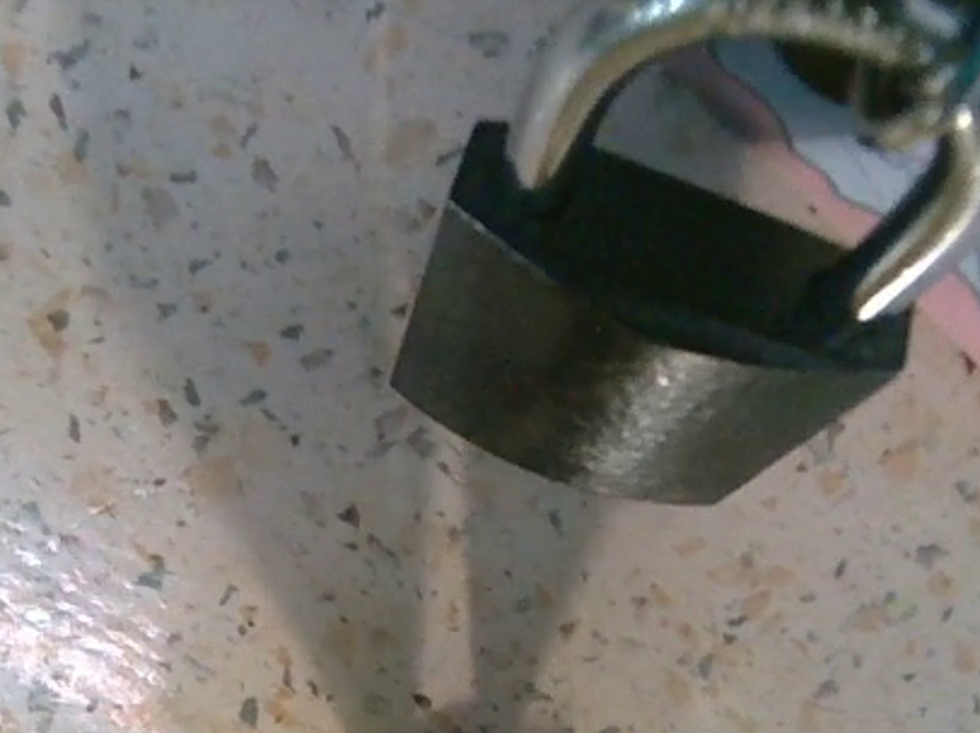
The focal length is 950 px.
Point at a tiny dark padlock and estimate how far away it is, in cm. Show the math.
Position in the image: (633, 336)
Edge pixels: (531, 88), (905, 335)
Size in the image = √((905 − 531)² + (335 − 88)²) = 448 px
Real size ≈ 2.9 cm
Distance = focal length × real size ÷ size in the image = 950 × 2.9 ÷ 448 = 6.1 cm
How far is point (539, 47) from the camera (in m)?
0.084
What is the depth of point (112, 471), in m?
0.091
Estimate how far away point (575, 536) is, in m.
0.092
